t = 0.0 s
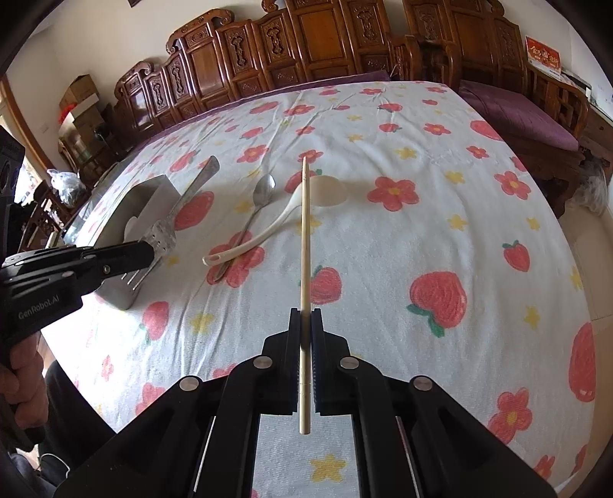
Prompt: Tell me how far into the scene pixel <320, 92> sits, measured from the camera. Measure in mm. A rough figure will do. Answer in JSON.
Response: {"estimate_mm": 494}

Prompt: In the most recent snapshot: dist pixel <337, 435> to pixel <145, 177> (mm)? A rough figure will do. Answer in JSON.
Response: {"estimate_mm": 656}

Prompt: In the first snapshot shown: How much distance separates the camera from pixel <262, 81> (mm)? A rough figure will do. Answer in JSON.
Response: {"estimate_mm": 1023}

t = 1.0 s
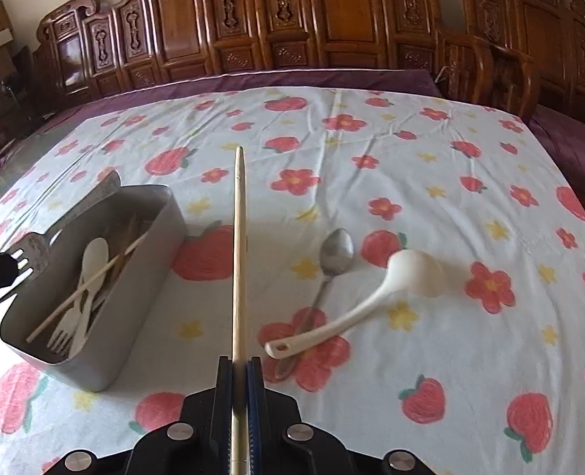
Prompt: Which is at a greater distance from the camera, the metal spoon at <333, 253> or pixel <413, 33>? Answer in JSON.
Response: {"estimate": "pixel <413, 33>"}

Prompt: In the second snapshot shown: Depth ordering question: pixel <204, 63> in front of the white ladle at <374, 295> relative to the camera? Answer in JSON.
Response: {"estimate": false}

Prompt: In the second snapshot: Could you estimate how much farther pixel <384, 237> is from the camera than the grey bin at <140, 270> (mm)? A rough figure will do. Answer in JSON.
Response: {"estimate_mm": 58}

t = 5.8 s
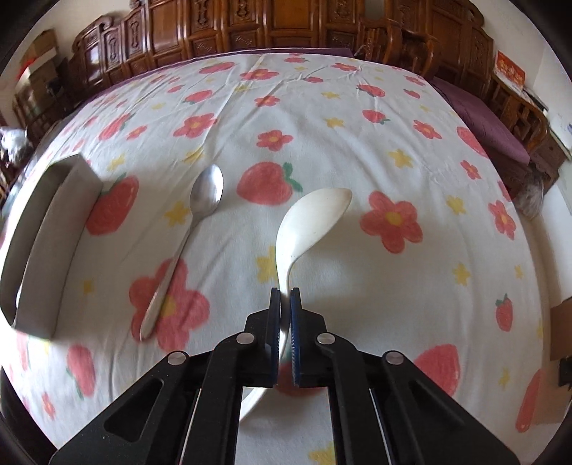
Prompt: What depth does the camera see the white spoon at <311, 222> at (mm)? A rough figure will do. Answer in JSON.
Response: {"estimate_mm": 116}

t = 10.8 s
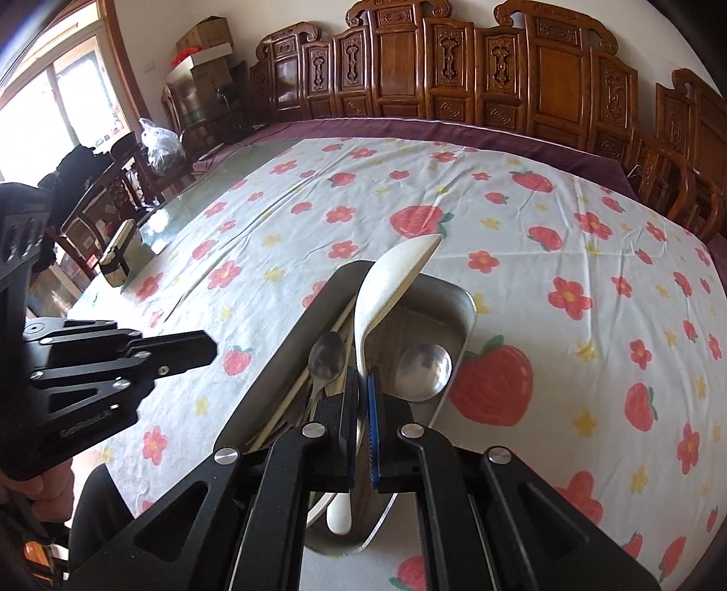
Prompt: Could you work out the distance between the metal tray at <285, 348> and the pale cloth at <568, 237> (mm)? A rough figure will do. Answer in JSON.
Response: {"estimate_mm": 370}

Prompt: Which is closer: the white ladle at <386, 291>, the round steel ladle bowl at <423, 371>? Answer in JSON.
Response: {"estimate": "white ladle"}

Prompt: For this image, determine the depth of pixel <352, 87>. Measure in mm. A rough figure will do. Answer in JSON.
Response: {"estimate_mm": 1070}

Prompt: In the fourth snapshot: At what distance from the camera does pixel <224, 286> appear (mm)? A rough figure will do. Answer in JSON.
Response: {"estimate_mm": 339}

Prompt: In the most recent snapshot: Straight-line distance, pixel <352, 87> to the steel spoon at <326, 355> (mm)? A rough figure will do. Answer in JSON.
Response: {"estimate_mm": 1406}

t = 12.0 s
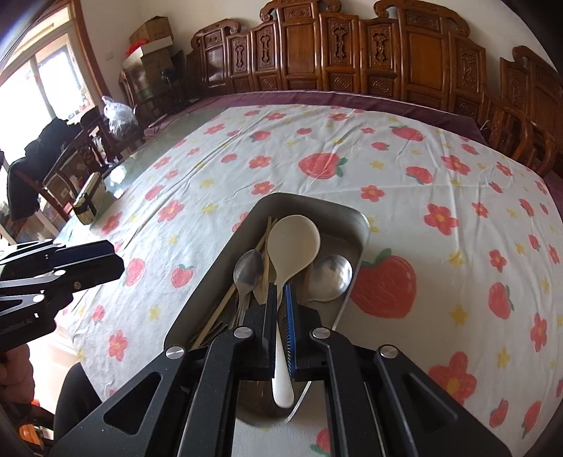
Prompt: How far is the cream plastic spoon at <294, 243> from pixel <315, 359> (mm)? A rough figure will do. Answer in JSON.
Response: {"estimate_mm": 158}

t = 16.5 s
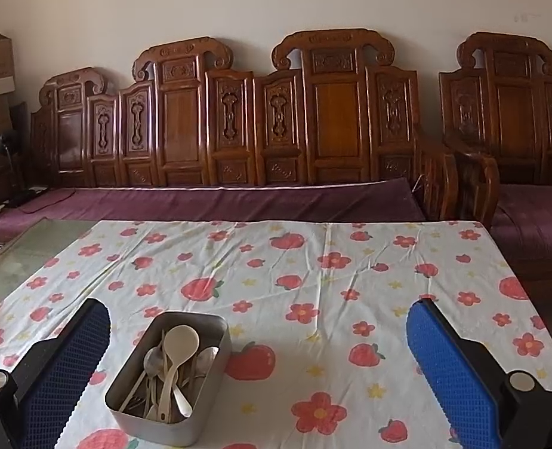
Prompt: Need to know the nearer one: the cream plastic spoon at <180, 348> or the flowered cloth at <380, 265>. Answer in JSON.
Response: {"estimate": "cream plastic spoon"}

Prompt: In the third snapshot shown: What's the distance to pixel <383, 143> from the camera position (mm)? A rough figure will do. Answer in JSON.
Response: {"estimate_mm": 205}

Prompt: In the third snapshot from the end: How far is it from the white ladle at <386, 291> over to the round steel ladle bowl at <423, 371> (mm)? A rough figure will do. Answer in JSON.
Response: {"estimate_mm": 108}

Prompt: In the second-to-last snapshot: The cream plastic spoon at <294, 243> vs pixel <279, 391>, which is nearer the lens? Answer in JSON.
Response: {"estimate": "pixel <279, 391>"}

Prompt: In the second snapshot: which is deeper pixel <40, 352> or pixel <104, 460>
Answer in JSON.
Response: {"estimate": "pixel <40, 352>"}

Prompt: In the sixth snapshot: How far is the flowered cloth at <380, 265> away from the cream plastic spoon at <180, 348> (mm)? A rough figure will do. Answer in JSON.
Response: {"estimate_mm": 429}

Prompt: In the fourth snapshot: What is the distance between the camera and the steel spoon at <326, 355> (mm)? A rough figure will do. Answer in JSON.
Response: {"estimate_mm": 212}

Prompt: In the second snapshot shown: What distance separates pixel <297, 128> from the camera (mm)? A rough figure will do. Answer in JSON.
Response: {"estimate_mm": 495}

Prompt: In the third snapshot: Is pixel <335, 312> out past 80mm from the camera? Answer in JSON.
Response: {"estimate": true}

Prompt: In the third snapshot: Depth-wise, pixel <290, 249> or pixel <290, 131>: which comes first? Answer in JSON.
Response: {"estimate": "pixel <290, 249>"}

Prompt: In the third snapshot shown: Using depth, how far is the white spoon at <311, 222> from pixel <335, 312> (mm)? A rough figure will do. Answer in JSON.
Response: {"estimate_mm": 59}

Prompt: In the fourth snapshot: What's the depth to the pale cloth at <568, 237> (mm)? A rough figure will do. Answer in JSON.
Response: {"estimate_mm": 294}

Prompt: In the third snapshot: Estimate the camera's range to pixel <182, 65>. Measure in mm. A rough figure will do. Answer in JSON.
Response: {"estimate_mm": 402}

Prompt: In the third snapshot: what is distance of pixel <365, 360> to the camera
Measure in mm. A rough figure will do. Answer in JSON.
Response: {"estimate_mm": 71}

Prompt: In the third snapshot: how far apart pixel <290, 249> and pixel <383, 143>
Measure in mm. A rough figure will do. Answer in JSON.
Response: {"estimate_mm": 174}

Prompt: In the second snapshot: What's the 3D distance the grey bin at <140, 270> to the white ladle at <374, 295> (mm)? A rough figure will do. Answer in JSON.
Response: {"estimate_mm": 193}

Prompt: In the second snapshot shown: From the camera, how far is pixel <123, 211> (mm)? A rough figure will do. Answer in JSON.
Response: {"estimate_mm": 349}

